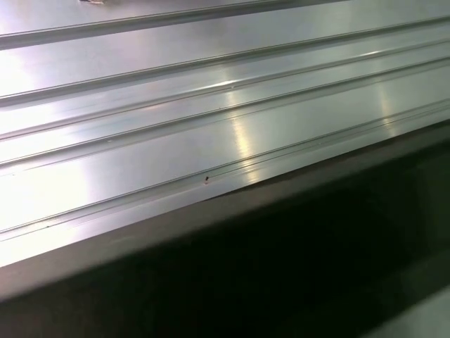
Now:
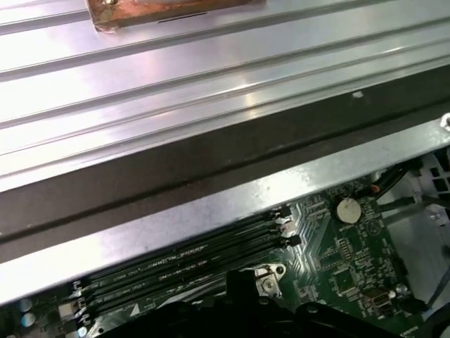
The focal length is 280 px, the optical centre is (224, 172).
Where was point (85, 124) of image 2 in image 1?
[64, 114]
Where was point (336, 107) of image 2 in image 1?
moved
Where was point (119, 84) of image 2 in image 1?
[108, 67]
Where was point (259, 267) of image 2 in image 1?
hidden
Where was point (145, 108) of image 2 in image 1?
[140, 97]
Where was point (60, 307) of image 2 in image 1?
out of view
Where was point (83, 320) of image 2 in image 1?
out of view
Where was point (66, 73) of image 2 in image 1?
[39, 50]
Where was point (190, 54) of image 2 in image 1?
[192, 36]
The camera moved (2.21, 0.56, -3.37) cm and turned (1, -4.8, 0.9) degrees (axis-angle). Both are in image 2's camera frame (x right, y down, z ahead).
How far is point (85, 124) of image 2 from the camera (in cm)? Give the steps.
In image 1: (64, 114)
Lens distortion: small
Corrected for the turn = (64, 114) rotated by (-1, 4.8, -0.9) degrees = (93, 124)
Disparity in x = 93 - 85 = 8 px, too small to triangulate
Depth ~ 21.6 cm
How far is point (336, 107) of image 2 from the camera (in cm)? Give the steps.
In image 1: it moved, so can't triangulate
Depth ~ 6.0 cm
